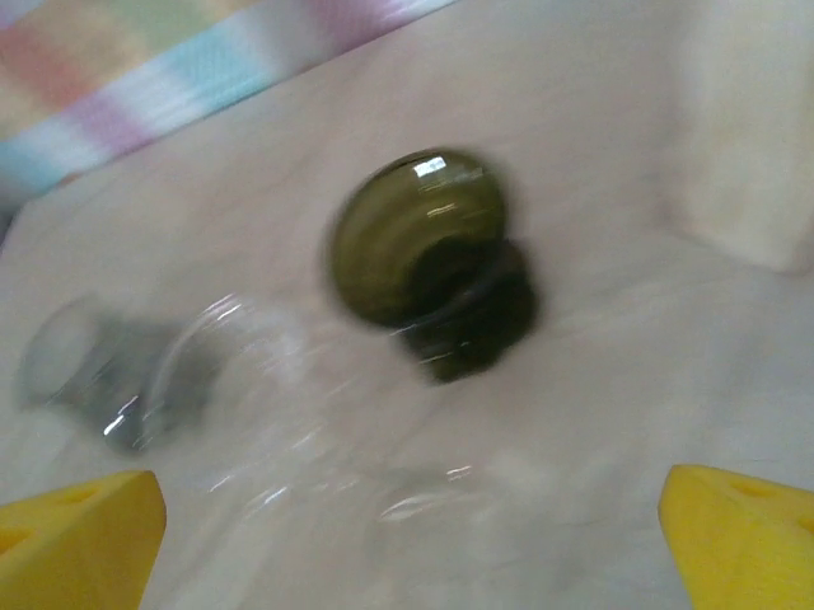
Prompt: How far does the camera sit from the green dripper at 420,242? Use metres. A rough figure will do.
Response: The camera sees the green dripper at 420,242 at a depth of 0.29 meters.

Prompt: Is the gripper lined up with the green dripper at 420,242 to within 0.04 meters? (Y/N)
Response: Y.

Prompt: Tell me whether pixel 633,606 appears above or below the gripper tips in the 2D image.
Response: In the 2D image, pixel 633,606 is below the gripper tips.

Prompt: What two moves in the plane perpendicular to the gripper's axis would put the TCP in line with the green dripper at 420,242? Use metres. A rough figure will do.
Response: The alignment correction needed for the green dripper at 420,242 in the gripper's frame is 0.01 meters right and 0.02 meters down.

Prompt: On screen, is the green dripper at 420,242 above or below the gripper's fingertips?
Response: In the camera image, the green dripper at 420,242 is above the gripper's fingertips.

